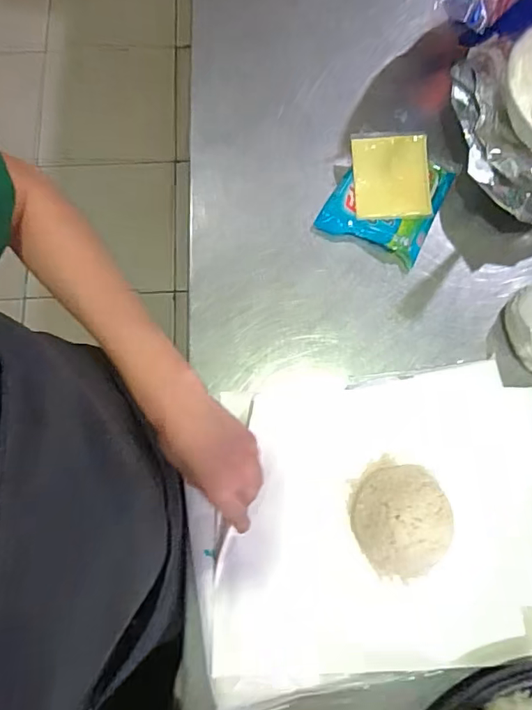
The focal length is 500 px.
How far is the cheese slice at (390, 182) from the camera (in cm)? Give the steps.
Edges: (390, 135), (390, 219)
Actual size ≈ 8.5 cm
Size in the image = 219 - 135 = 84 px
Depth = focal length · actual size / size in the image = 500 · 8.5 / 84 = 50.6 cm
